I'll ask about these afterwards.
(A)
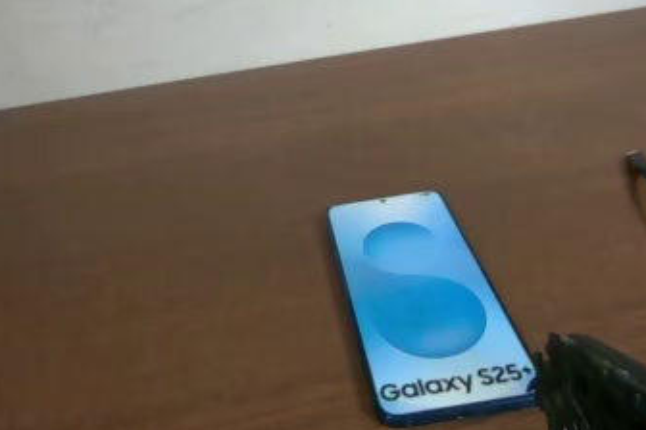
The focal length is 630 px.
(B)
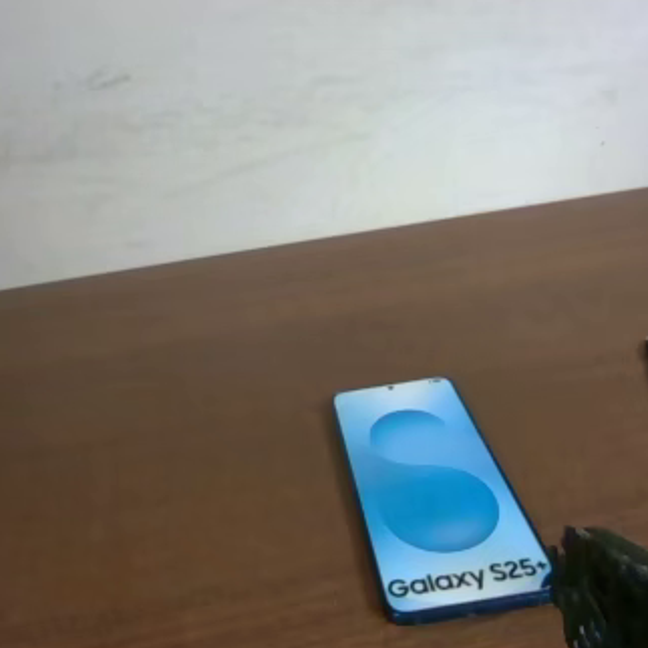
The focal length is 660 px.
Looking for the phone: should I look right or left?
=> right
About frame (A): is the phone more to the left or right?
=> right
